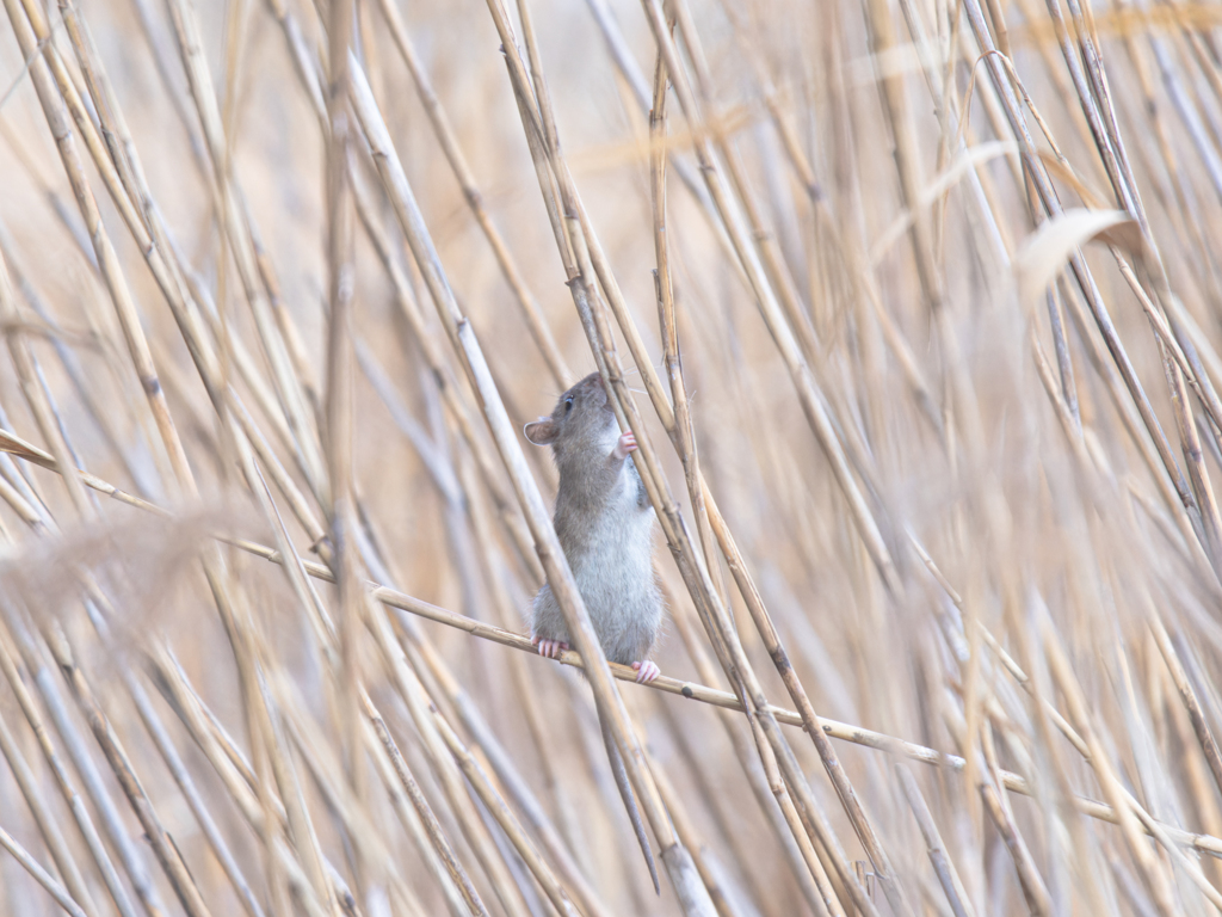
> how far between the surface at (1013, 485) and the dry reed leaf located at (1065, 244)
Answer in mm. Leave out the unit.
141
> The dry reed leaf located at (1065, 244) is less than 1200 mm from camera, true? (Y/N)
Y.
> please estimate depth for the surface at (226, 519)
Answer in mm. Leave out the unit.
797
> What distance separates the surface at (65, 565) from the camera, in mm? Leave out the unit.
808
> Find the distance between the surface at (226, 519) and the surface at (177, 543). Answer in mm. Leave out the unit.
32
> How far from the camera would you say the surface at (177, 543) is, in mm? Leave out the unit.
799
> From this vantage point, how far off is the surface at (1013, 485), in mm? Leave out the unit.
806
